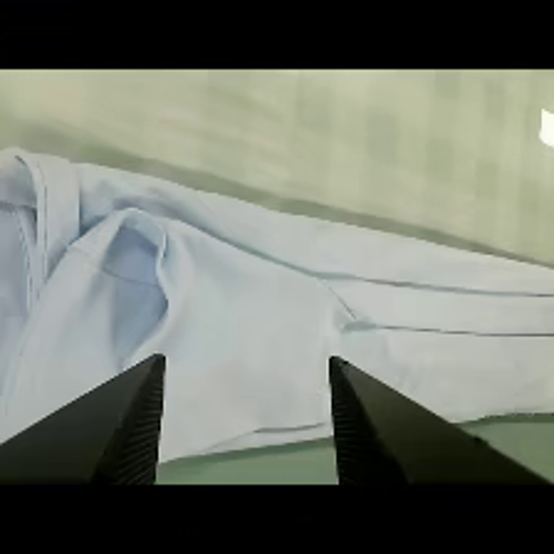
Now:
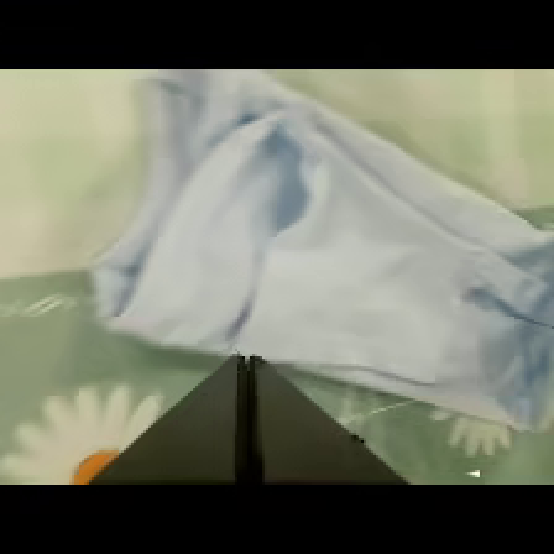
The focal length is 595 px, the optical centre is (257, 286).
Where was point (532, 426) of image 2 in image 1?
out of view
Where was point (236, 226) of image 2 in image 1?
[302, 371]
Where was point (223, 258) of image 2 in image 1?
[287, 397]
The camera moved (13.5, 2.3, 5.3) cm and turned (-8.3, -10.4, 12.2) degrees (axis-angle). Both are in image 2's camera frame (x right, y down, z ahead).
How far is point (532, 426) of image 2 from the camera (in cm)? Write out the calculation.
In image 1: out of view, so can't triangulate
Depth by eye ≈ 51.6 cm
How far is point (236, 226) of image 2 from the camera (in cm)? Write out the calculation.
In image 1: (302, 371)
Lens distortion: small
Without the rotation = (302, 371) rotated by (8.3, 10.4, -12.2) degrees = (420, 263)
Parallax in x = 420 - 236 = 184 px
Pixels from centre = 420 - 257 = 163 px
Depth = (focal length * move right - pixels from centre * move ahead) / parallax = (595 * 13.5 - 163 * 5.3) / 184 = (8032.5 - 863.9) / 184 = 7168.6 / 184 = 39.0 cm
